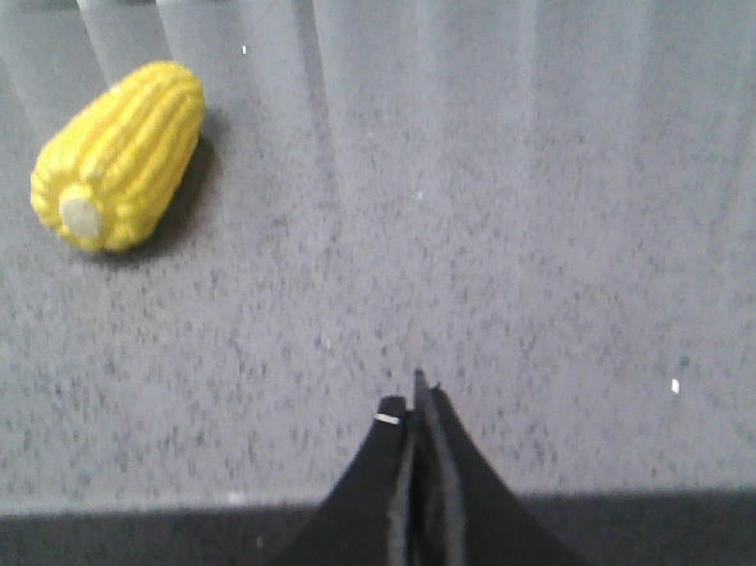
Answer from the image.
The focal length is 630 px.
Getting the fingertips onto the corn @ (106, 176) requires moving 0.121 metres to the left, 0.018 metres up and 0.146 metres forward.
